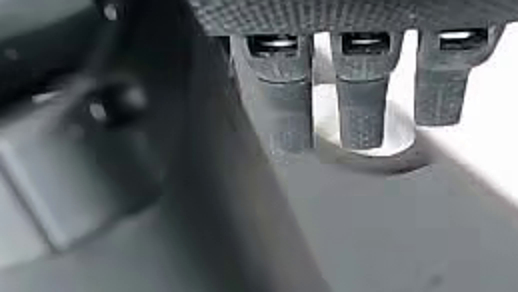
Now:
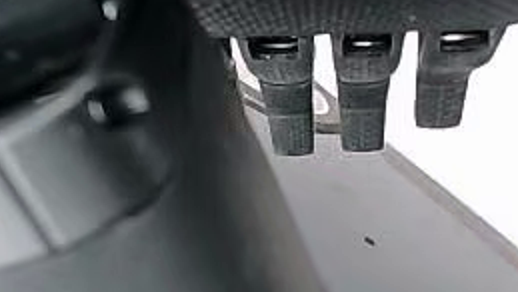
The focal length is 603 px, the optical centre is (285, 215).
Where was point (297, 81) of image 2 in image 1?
on the gripper
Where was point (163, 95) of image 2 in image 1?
on the gripper
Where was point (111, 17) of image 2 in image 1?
on the gripper
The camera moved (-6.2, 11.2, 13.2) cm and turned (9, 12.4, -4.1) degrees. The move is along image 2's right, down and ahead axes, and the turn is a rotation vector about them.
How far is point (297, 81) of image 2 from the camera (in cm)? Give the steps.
Match in image 1: it moves with the camera, so can't triangulate
Depth by eye: about 15.1 cm
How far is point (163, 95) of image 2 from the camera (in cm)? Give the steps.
Match in image 1: it moves with the camera, so can't triangulate
Depth by eye: about 5.7 cm
